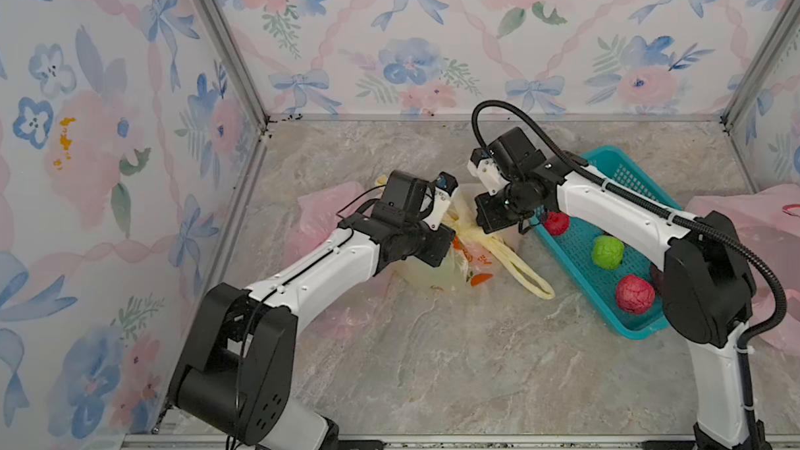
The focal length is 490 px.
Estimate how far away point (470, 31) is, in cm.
108.4
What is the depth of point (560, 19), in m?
1.07
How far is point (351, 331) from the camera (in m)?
0.89
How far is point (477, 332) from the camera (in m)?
0.90
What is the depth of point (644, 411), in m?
0.81
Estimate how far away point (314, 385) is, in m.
0.84
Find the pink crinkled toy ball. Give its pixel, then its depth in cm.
(635, 294), 87.6 cm
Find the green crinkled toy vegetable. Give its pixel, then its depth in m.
(608, 252), 0.932 m
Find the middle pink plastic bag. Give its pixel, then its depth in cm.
(316, 212), 85.6 cm
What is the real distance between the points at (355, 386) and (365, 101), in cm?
67.1
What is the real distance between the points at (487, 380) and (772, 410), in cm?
47.3
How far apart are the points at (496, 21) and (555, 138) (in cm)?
31.6
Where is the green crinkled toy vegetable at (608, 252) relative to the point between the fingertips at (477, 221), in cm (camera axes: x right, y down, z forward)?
24.8, 5.8, -0.1
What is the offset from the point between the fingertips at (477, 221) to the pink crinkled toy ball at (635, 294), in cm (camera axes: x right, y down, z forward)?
27.9, 12.3, -5.6
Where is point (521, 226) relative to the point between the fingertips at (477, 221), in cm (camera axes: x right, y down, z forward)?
7.1, -0.4, -10.9
